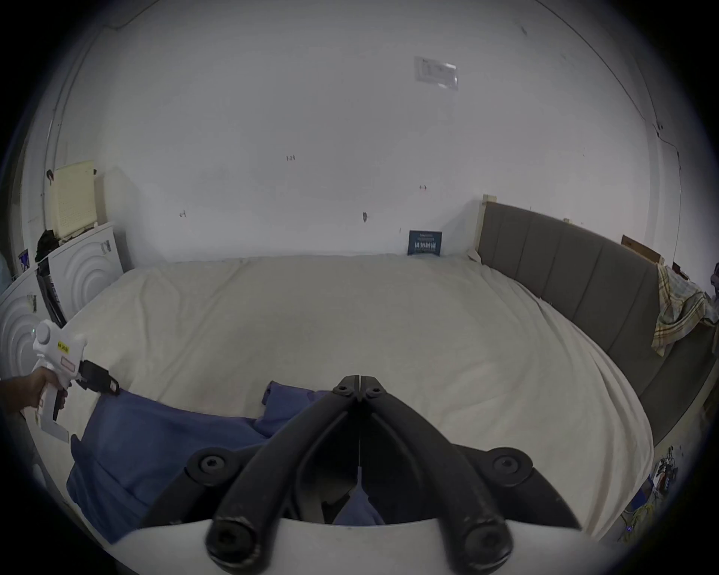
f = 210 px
Operator: What's the depth of the spot at (436,230) in this frame?
Robot: It's roughly 39.8 inches from the lens.
Operator: How much distance separates the camera from the spot at (209,350)?
Robot: Depth: 15.0 inches.
Operator: Estimate how far from the lens the spot at (490,253) is.
Robot: The spot at (490,253) sits about 33.3 inches away.
Operator: Is the spot at (178,258) or the spot at (376,330) the nearer one?
Robot: I'd say the spot at (376,330).
Operator: Camera-to-spot at (474,132) range?
Robot: Looks like 30.7 inches.
Operator: How far would I have to move to get from the spot at (436,230) to the spot at (460,254) in a straight line?
Robot: It comes to 7.3 inches.
Operator: How far from the camera would you say the spot at (460,254) is?
Robot: About 40.7 inches.
